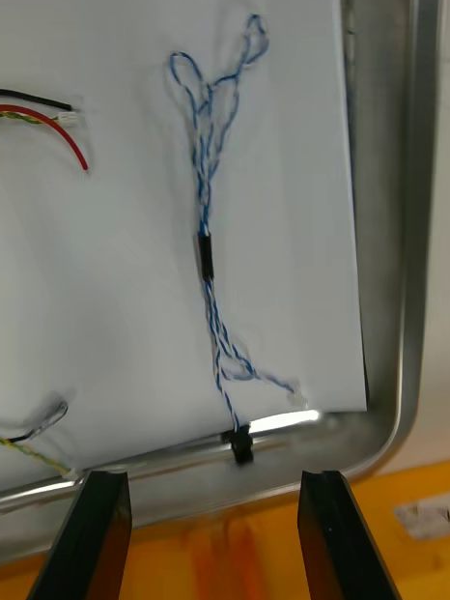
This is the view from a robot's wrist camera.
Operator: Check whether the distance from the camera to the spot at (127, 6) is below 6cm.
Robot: No.
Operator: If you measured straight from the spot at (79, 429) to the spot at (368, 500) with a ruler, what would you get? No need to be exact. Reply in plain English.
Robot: I get 16cm.
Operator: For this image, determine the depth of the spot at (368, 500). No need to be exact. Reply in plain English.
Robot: Roughly 22cm from the viewpoint.
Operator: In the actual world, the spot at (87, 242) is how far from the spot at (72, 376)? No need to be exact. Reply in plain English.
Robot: 6cm
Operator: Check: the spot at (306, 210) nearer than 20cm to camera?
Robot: Yes.
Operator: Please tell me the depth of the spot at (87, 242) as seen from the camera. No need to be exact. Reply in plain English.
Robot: Approximately 15cm.
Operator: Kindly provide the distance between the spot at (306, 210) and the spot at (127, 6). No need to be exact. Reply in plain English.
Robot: roughly 10cm
